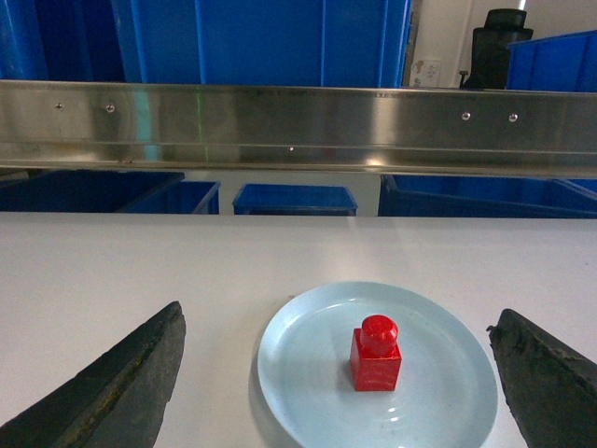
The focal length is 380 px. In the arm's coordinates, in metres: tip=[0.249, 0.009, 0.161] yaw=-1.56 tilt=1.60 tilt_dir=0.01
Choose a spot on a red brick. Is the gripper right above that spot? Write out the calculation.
Red brick: pixel (374, 357)
Going straight down, the gripper lands: below the image
Gap right in the image ≈ 0.042 m
Gap up in the image ≈ 0.123 m
Image right, in the arm's axes = (cos(yaw), sin(yaw)) = (cos(-1.56), sin(-1.56)) = (0.011, -1.000)
Image up, in the arm's axes = (-sin(yaw), cos(yaw)) = (1.000, 0.011)
Move = gap right * image right + gap up * image up = 0.042 * (0.011, -1.000) + 0.123 * (1.000, 0.011) = (0.123, -0.041) m
Target = tip + move = (0.249, 0.009) + (0.123, -0.041) = (0.372, -0.032) m
Length of the move = sqrt(0.123^2 + (-0.041)^2) = 0.130 m
Lined up (within 0.02 m)? 0.130 >= 0.02, so no
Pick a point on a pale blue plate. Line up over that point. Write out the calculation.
Pale blue plate: pixel (308, 374)
Going straight down, the gripper lands: below the image
Gap right in the image ≈ -0.007 m
Gap up in the image ≈ 0.135 m
Image right, in the arm's axes = (cos(yaw), sin(yaw)) = (cos(-1.56), sin(-1.56)) = (0.011, -1.000)
Image up, in the arm's axes = (-sin(yaw), cos(yaw)) = (1.000, 0.011)
Move = gap right * image right + gap up * image up = -0.007 * (0.011, -1.000) + 0.135 * (1.000, 0.011) = (0.135, 0.008) m
Target = tip + move = (0.249, 0.009) + (0.135, 0.008) = (0.384, 0.017) m
Length of the move = sqrt(0.135^2 + 0.008^2) = 0.135 m
Lined up already (within 0.02 m)? 0.135 >= 0.02, so no
